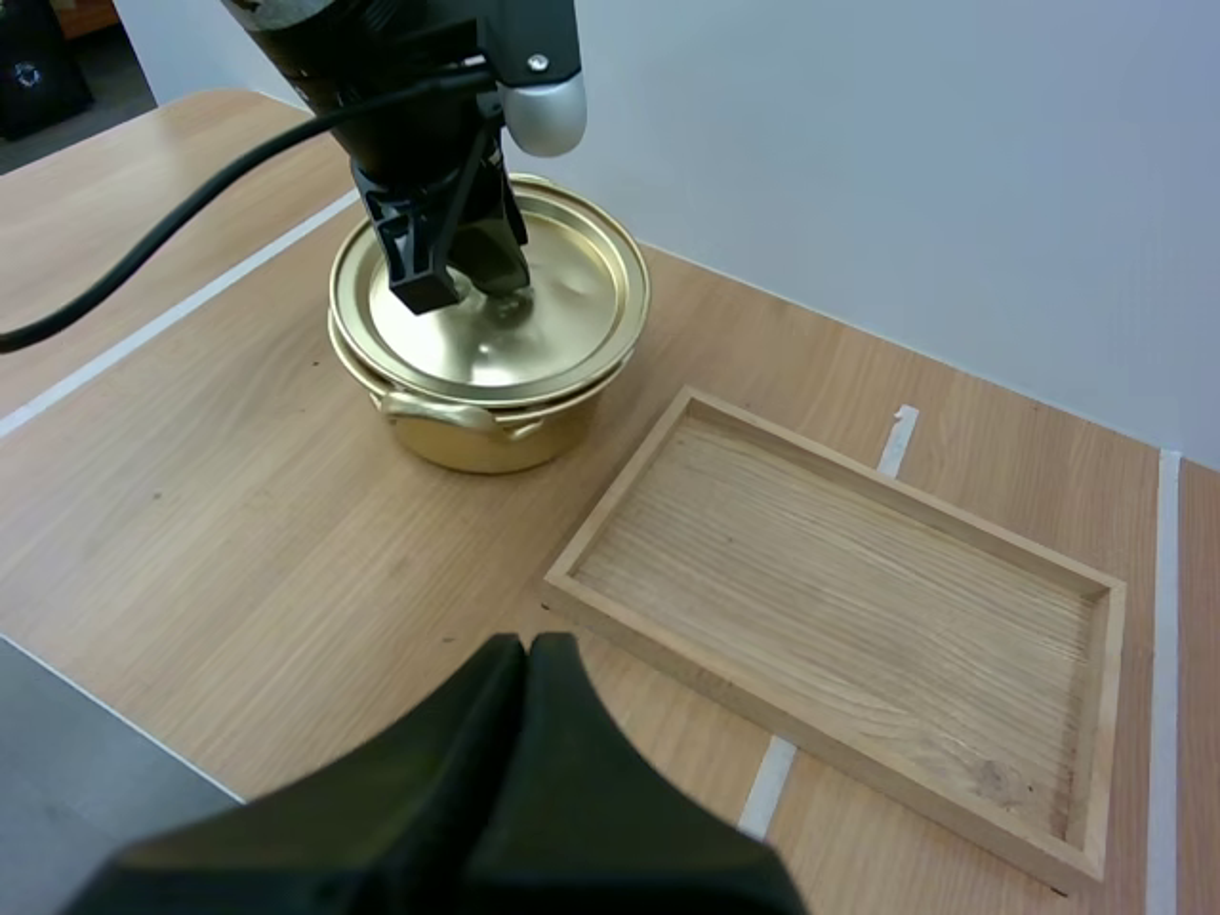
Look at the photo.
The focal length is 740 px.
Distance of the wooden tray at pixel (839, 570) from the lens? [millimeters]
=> Maybe 389 millimeters.
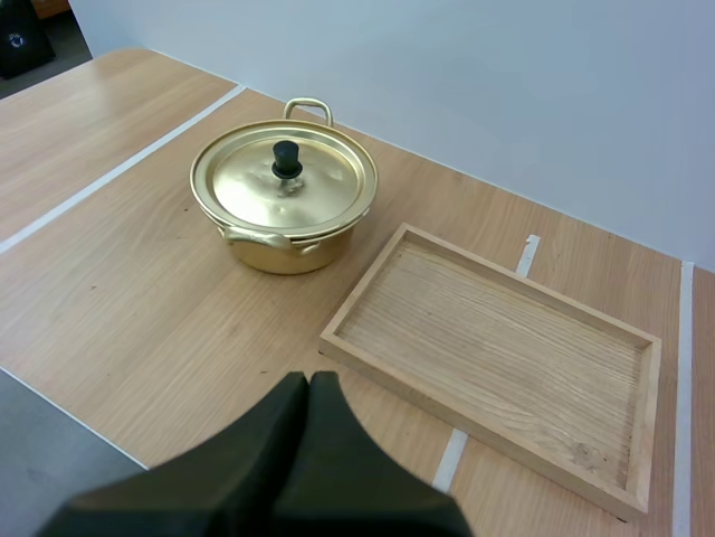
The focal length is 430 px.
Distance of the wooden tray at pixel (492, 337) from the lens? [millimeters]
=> Maybe 385 millimeters.
